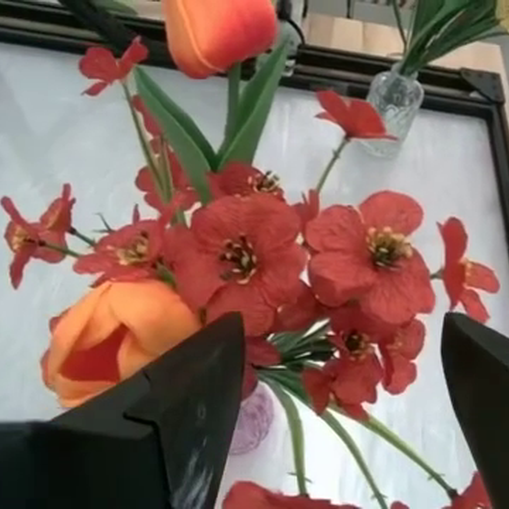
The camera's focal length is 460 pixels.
Prompt: Is the target, the green leaf at pixel [258, 96], left or right of where the fingers are?
Response: Left

Prompt: Is the target, the orange tulip at pixel [132, 318], left or right of where the fingers are?
Response: Left

Prompt: Is the target, the pink vase at pixel [263, 412], left or right of where the fingers are?
Response: Left

Prompt: From the hand camera, give the pink vase at pixel [263, 412]'s vertical offset from the gripper centerline. In m, please.
Response: Down by 0.209 metres

Prompt: how far ahead of the gripper tips is the pink vase at pixel [263, 412] along its axis
In m, please.
Response: About 0.228 metres

Prompt: Would the hand remain short of the green leaf at pixel [258, 96] following a 0.1 metres forward move along its axis? (Y/N)
Response: N

